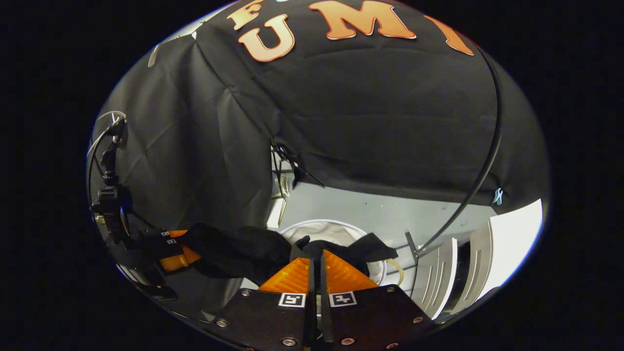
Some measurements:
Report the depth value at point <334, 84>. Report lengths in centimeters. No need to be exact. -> 60 cm
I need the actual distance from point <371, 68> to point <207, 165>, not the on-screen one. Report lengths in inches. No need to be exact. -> 40 in
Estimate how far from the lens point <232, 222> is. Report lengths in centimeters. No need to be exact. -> 92 cm
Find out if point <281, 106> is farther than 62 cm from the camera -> yes
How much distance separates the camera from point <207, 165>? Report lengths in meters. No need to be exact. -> 0.77 m
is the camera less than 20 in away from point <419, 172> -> no
